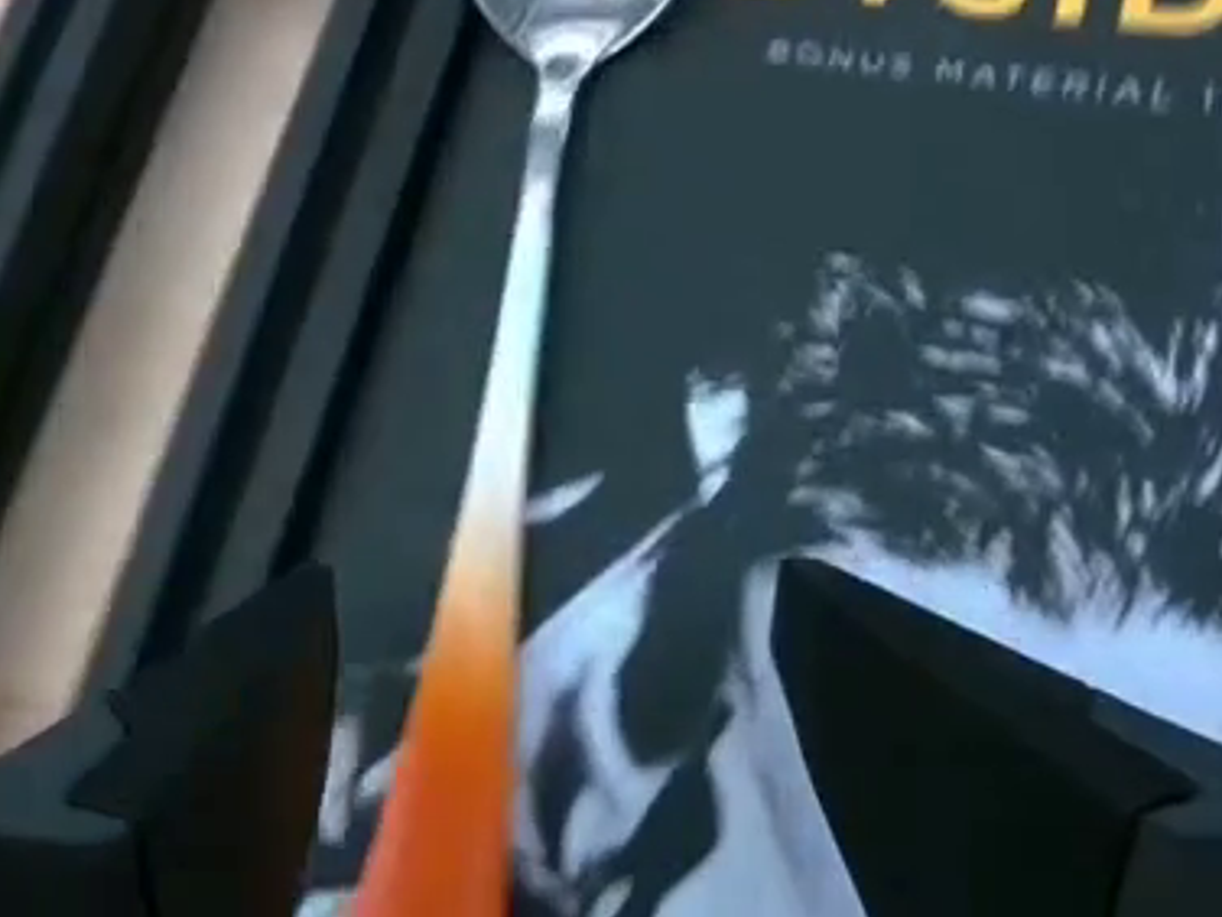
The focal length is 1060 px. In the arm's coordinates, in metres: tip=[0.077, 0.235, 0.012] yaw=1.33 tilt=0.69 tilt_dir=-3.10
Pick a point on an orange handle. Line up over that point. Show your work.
Orange handle: pixel (446, 710)
Spot straight below the gripper: (561, 614)
Error right in the picture ≈ -0.013 m
Error up in the picture ≈ -0.010 m
Picture right, in the arm's axes = (cos(yaw), sin(yaw)) = (cos(1.33), sin(1.33)) = (0.238, 0.971)
Picture up, in the arm's axes = (-sin(yaw), cos(yaw)) = (-0.971, 0.238)
Move = error right × picture right + error up × picture up = -0.013 × (0.238, 0.971) + (-0.010) × (-0.971, 0.238) = (0.007, -0.015) m
Goal = tip + move = (0.077, 0.235) + (0.007, -0.015) = (0.084, 0.220) m
Distance to move = √(0.007² + (-0.015)²) = 0.017 m
Lined up already (within 0.02 m)? 0.017 < 0.02, so yes
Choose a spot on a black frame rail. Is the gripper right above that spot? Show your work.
Black frame rail: pixel (27, 388)
Spot straight below the gripper: (561, 614)
Error right in the picture ≈ -0.068 m
Error up in the picture ≈ 0.031 m
Picture right, in the arm's axes = (cos(yaw), sin(yaw)) = (cos(1.33), sin(1.33)) = (0.238, 0.971)
Picture up, in the arm's axes = (-sin(yaw), cos(yaw)) = (-0.971, 0.238)
Move = error right × picture right + error up × picture up = -0.068 × (0.238, 0.971) + 0.031 × (-0.971, 0.238) = (-0.046, -0.059) m
Goal = tip + move = (0.077, 0.235) + (-0.046, -0.059) = (0.031, 0.176) m
Distance to move = √((-0.046)² + (-0.059)²) = 0.075 m
Lined up (within 0.02 m)? 0.075 ≥ 0.02, so no
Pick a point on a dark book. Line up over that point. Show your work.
Dark book: pixel (1035, 320)
Spot straight below the gripper: (561, 614)
Error right in the picture ≈ 0.050 m
Error up in the picture ≈ 0.027 m
Picture right, in the arm's axes = (cos(yaw), sin(yaw)) = (cos(1.33), sin(1.33)) = (0.238, 0.971)
Picture up, in the arm's axes = (-sin(yaw), cos(yaw)) = (-0.971, 0.238)
Move = error right × picture right + error up × picture up = 0.050 × (0.238, 0.971) + 0.027 × (-0.971, 0.238) = (-0.014, 0.055) m
Goal = tip + move = (0.077, 0.235) + (-0.014, 0.055) = (0.063, 0.290) m
Distance to move = √((-0.014)² + 0.055²) = 0.057 m
Lined up already (within 0.02 m)? 0.057 ≥ 0.02, so no
